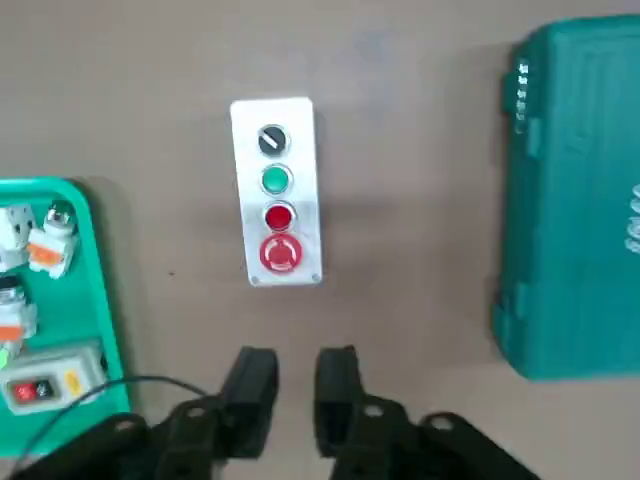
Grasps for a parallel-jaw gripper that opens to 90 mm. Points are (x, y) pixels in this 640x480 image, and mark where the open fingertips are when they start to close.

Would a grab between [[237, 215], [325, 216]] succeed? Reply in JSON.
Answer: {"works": true}

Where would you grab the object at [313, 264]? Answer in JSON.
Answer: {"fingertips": [[234, 197], [328, 192]]}

